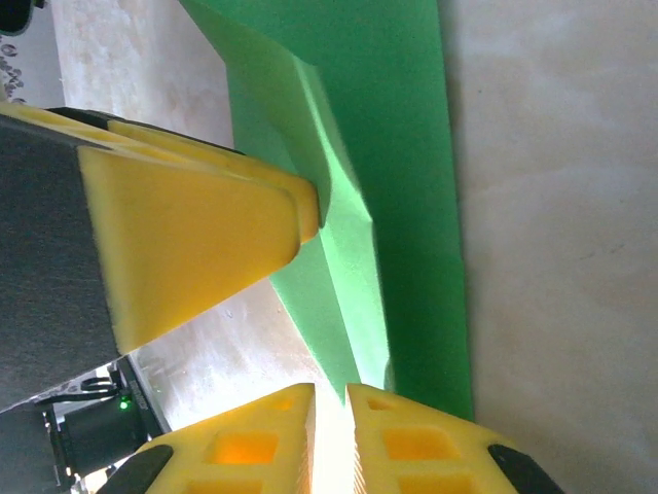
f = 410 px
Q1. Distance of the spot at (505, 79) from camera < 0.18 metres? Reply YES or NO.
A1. YES

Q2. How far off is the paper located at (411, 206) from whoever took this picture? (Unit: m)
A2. I'd estimate 0.092 metres.

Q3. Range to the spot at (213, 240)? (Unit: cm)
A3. Its depth is about 7.5 centimetres.

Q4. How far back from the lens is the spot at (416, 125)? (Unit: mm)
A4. The camera is 87 millimetres from the spot at (416, 125).

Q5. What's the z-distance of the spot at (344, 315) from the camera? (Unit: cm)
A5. Maybe 11.9 centimetres.

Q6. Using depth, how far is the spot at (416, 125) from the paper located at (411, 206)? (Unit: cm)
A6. Estimated: 1.8 centimetres.

